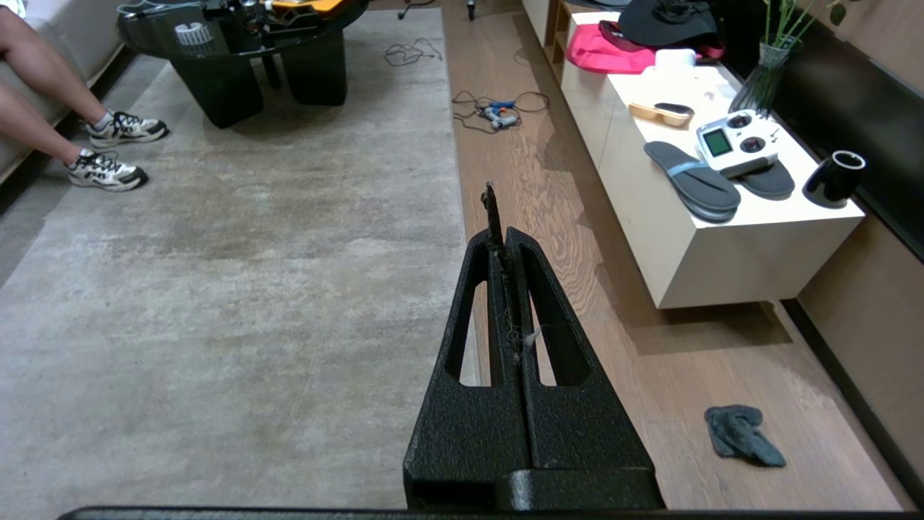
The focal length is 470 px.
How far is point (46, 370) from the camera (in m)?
1.236
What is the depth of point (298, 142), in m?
1.879
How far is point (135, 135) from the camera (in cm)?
187.9
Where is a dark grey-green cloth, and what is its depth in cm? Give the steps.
Pixel: (743, 433)
Opposite edges: (741, 458), (752, 407)
Size in pixels = √((752 - 741)² + (458 - 407)²) = 52 px
Real size ≈ 12.1 cm
Depth = focal length × real size / size in pixels = 470 × 12.1 / 52 = 109.4 cm
